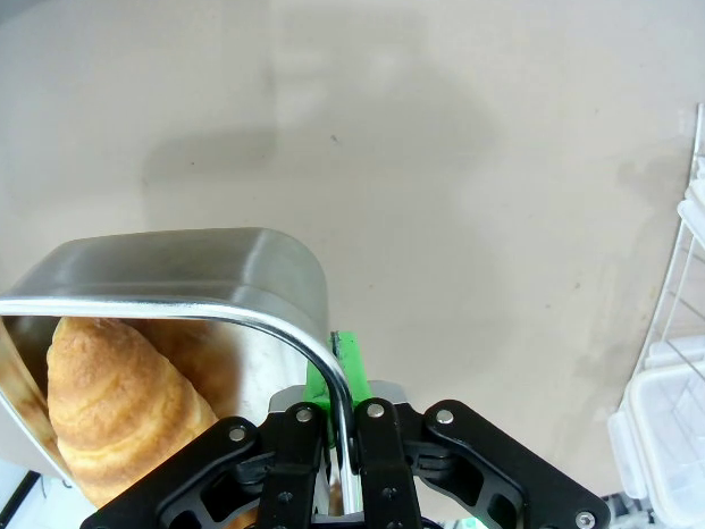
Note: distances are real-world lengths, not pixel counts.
the spot at pixel <473, 190> → the spot at pixel <340, 313> length ... 12.1 centimeters.
Euclidean the spot at pixel <615, 315>–the spot at pixel <140, 47> ... 38.9 centimeters.
camera-nearest of the spot at pixel <473, 190> and the spot at pixel <393, 475> ... The spot at pixel <393, 475>.
the spot at pixel <268, 204> depth estimate ... 25.0 centimeters.
camera depth of the spot at pixel <140, 47> ... 20.8 centimeters.
point-to-point distance the spot at pixel <393, 475>–the spot at pixel <268, 204> ... 19.7 centimeters.
